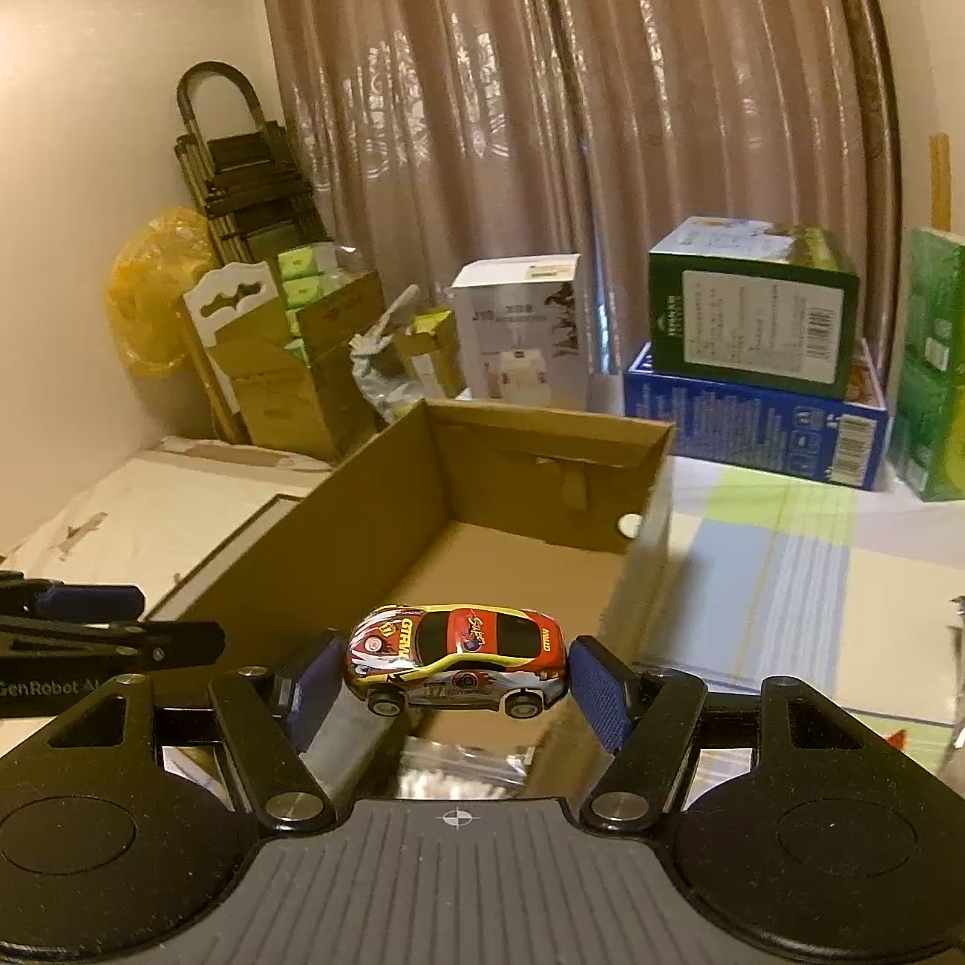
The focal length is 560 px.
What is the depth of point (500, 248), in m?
1.576
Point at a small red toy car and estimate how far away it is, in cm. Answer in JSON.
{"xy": [456, 658], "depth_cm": 12.4}
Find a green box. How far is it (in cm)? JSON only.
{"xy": [753, 303], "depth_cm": 42.9}
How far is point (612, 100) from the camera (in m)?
1.133
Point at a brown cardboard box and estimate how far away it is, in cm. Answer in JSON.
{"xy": [493, 504], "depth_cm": 50.0}
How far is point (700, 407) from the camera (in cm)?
51.9
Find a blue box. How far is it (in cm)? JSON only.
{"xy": [827, 440], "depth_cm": 45.7}
